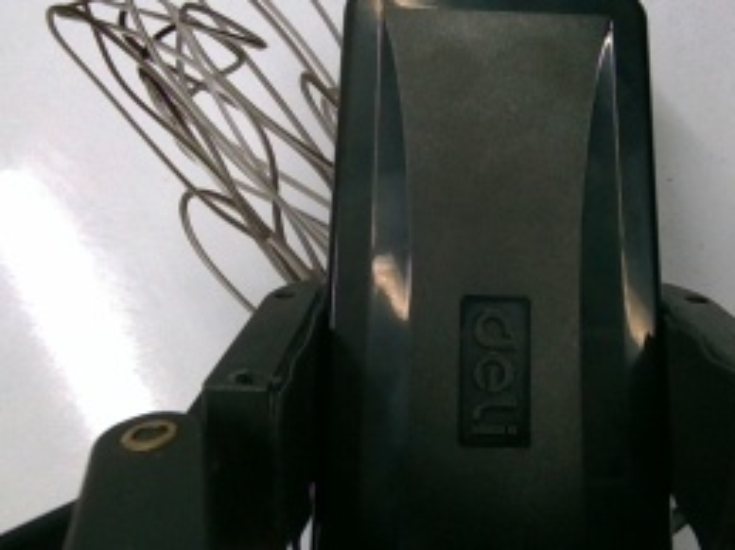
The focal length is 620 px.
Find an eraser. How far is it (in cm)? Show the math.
Pixel: (495, 307)
Edges: (333, 300), (656, 300)
Apparent size = 656 − 333 = 323 px
Real size ≈ 4.2 cm
Distance = focal length × real size / apparent size = 620 × 4.2 / 323 = 8.1 cm
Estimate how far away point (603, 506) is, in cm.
7.6
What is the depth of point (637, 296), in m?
0.081
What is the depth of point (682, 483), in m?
0.076
